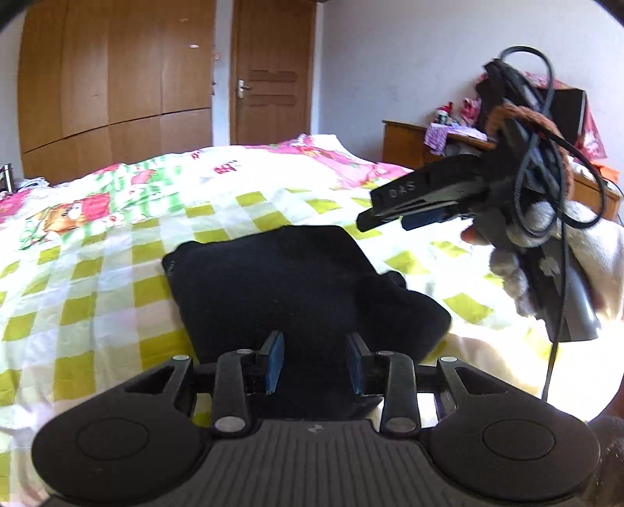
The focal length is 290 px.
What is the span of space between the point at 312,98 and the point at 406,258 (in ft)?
9.70

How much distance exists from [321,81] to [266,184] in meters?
2.70

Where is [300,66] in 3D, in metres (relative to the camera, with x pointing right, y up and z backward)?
(-0.142, 2.094, -2.466)

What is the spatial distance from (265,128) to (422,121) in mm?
1593

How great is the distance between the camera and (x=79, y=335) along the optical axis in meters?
0.24

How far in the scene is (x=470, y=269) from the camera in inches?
15.05

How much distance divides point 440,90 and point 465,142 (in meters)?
0.79

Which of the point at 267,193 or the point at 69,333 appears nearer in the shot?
the point at 69,333

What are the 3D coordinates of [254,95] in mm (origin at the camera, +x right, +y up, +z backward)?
(-580, 1694, -2416)

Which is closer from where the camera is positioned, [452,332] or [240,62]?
[452,332]

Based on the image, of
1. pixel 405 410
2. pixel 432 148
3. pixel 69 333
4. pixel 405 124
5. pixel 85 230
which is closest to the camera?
pixel 405 410

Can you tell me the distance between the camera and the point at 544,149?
117mm

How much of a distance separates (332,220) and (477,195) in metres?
0.33

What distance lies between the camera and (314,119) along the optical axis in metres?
2.87

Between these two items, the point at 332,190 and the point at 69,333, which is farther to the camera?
the point at 332,190

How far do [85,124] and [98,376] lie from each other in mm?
2201

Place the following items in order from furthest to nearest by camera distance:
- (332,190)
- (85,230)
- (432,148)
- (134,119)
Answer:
1. (134,119)
2. (432,148)
3. (332,190)
4. (85,230)

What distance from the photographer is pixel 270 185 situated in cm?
61.5

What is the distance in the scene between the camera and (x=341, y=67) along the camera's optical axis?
7.506 ft

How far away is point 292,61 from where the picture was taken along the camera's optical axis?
7.864 ft

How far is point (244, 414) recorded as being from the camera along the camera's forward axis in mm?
64

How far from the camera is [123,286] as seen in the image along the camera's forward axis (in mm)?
320

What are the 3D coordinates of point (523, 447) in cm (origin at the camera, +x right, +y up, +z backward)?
(4.6, -3.9, -4.2)
